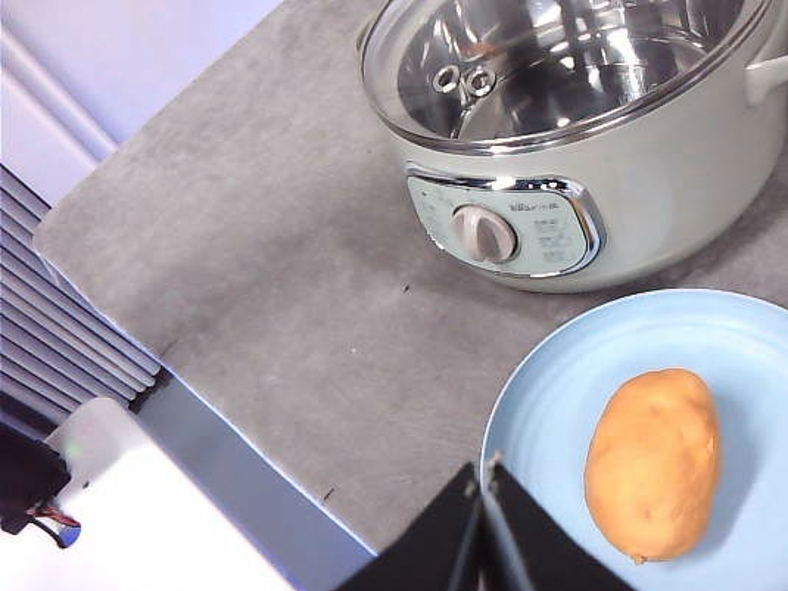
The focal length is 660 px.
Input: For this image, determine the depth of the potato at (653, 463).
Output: The depth is 29.7 centimetres.
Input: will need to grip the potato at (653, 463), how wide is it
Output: roughly 6.0 centimetres
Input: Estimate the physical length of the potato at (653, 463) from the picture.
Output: Around 8.8 centimetres long.
